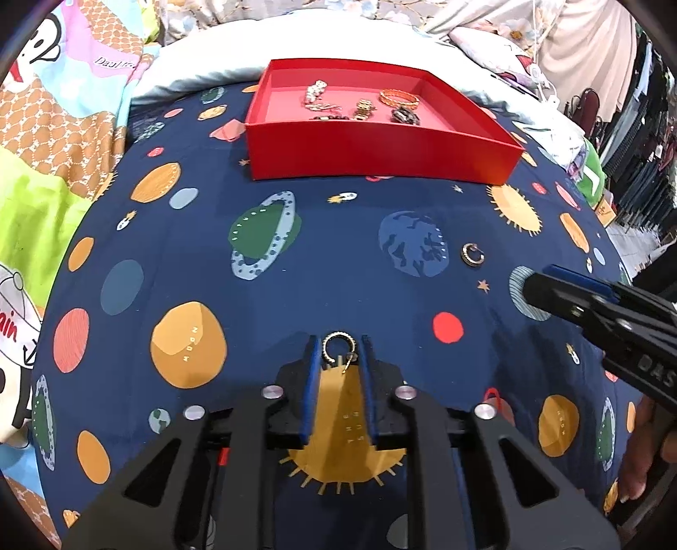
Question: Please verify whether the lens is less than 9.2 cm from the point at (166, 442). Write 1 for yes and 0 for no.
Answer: 1

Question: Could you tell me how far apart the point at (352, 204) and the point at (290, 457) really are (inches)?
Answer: 6.3

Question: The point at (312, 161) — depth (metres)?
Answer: 0.176

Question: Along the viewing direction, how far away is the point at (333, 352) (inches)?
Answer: 5.0

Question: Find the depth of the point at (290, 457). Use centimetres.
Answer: 9.7

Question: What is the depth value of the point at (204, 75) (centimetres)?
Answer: 27.5

